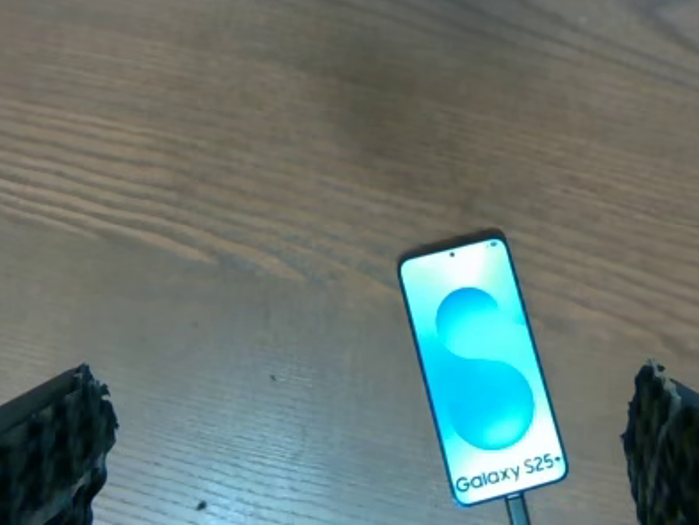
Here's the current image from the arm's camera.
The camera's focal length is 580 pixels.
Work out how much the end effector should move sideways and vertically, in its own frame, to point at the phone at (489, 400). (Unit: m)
Right: 0.073 m; down: 0.199 m.
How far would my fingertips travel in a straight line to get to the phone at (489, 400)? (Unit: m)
0.292 m.
